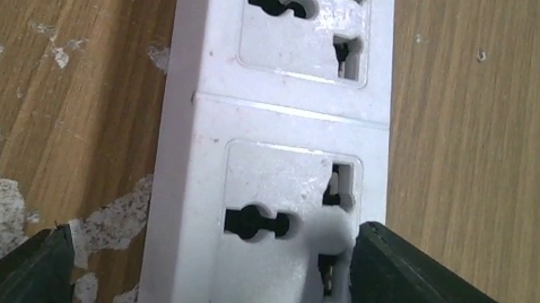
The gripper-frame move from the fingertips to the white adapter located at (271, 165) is 1.3 cm right, 1.9 cm up and 0.7 cm forward.
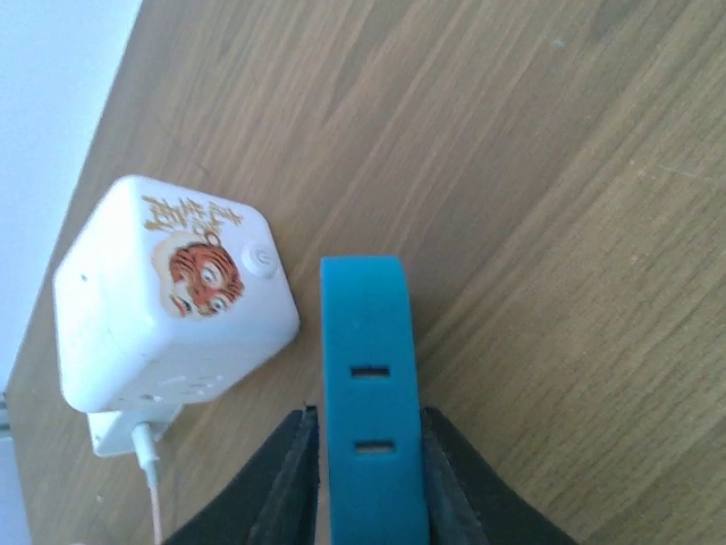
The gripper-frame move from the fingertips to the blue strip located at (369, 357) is 0.1 cm right, 2.4 cm up and 0.4 cm back.
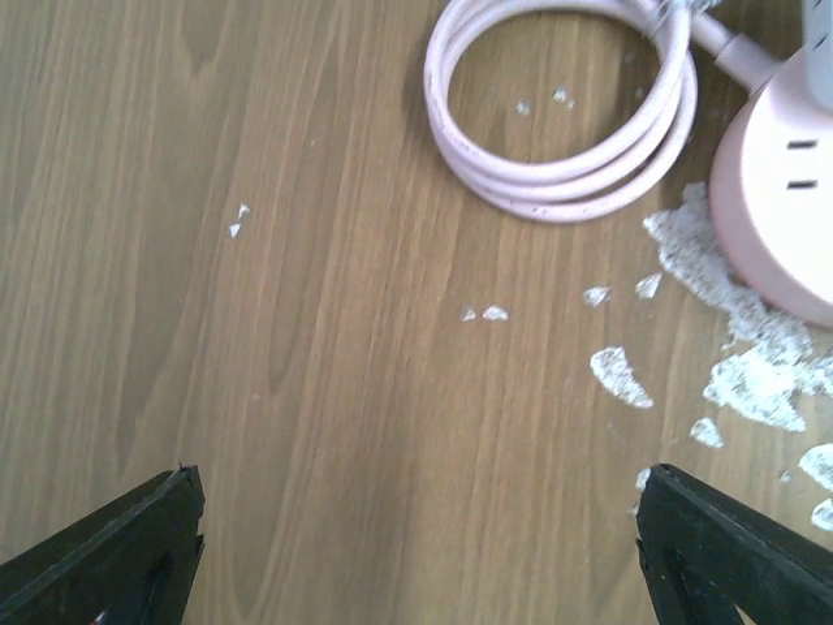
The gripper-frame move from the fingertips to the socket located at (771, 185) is 11.1 cm right, 4.1 cm up and 8.9 cm forward.
